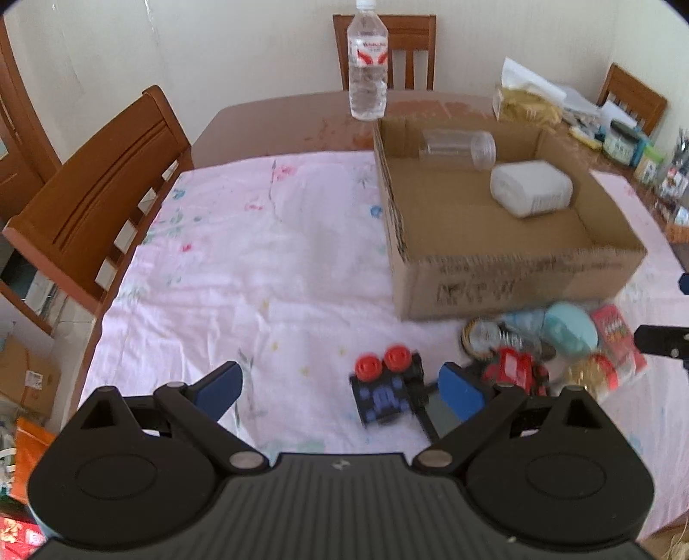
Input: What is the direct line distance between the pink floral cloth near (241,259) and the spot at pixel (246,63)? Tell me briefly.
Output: Roughly 1181 mm in a straight line.
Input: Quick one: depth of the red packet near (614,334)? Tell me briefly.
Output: 222 mm from the camera.
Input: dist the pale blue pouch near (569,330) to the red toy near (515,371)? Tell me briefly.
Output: Around 84 mm.
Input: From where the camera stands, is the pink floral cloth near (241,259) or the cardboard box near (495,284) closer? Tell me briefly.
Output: the cardboard box
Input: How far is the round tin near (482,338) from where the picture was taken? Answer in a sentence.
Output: The camera is 238 mm from the round tin near (482,338).
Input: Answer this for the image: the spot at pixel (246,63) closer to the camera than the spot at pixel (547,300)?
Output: nope
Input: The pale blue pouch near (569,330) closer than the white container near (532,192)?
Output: yep
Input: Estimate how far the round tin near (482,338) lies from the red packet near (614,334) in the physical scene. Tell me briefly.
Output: Estimated: 149 mm.
